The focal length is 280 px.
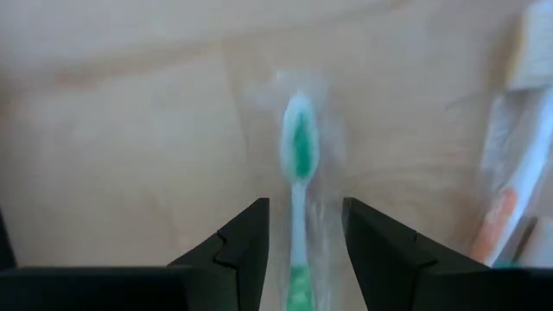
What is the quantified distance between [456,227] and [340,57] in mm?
79

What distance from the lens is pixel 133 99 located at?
0.117 m

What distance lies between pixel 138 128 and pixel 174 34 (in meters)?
0.042

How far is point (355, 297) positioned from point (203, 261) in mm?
79

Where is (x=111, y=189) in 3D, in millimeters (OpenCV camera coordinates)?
(-74, 14, 123)

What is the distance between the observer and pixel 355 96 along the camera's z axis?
0.106 metres

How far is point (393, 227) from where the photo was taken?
77 millimetres

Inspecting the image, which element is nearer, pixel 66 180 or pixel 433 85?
pixel 433 85

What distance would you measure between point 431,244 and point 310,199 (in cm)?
5.0

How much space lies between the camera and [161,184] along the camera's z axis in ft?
0.391

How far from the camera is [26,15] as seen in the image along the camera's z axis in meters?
0.119

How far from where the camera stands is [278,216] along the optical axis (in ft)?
0.374

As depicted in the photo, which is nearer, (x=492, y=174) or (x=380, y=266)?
(x=380, y=266)

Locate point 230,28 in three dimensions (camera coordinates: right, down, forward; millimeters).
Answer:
(-19, -51, 109)

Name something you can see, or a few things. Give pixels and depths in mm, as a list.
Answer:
- wrapped green toothbrush (299,155): 109 mm

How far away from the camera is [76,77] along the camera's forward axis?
11.9 cm

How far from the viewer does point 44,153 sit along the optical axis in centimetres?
12.5

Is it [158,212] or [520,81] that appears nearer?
[520,81]
